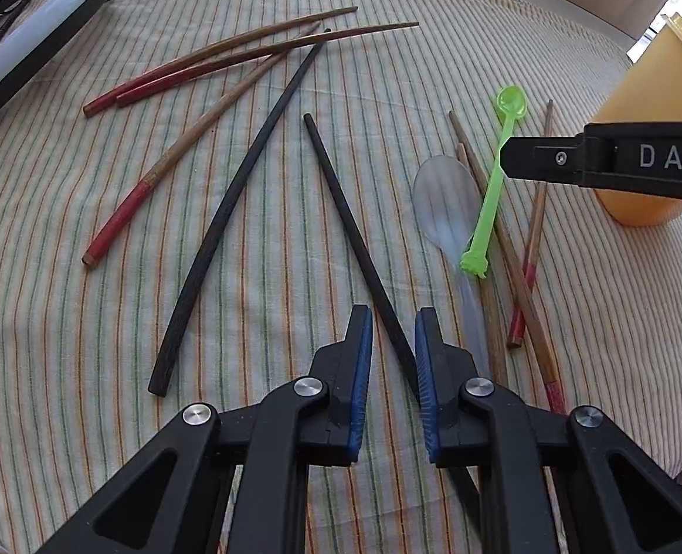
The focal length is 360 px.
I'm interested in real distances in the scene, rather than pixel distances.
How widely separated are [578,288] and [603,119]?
132 mm

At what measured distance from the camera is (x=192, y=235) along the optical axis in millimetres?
150

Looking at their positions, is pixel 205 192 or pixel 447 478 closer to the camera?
pixel 447 478

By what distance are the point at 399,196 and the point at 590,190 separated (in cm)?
15.9

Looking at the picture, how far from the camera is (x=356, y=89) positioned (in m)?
0.200

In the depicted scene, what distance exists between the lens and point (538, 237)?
7.23 inches

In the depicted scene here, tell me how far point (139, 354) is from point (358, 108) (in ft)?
0.568

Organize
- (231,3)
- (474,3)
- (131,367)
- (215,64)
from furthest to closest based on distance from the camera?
(474,3), (231,3), (215,64), (131,367)

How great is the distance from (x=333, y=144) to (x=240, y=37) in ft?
0.351

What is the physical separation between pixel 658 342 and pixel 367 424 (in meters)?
0.214

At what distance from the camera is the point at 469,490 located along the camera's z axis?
5.11 inches

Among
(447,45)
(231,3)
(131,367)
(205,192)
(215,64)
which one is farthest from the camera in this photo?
(447,45)

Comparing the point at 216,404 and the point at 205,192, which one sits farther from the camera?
the point at 205,192

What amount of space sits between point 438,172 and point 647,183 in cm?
13.4

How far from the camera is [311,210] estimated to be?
166mm

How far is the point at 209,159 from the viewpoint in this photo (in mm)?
164

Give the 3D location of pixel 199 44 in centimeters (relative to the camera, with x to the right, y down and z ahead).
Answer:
(-10.0, -14.7, 19.0)

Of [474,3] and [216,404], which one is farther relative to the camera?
[474,3]

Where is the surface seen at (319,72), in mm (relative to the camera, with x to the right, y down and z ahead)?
(-17, -126, 200)

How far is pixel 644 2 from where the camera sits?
0.382m

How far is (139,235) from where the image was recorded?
0.144 metres

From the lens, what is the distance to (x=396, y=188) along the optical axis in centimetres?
18.0

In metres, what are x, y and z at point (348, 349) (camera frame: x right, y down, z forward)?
(0.002, 0.020, 0.099)
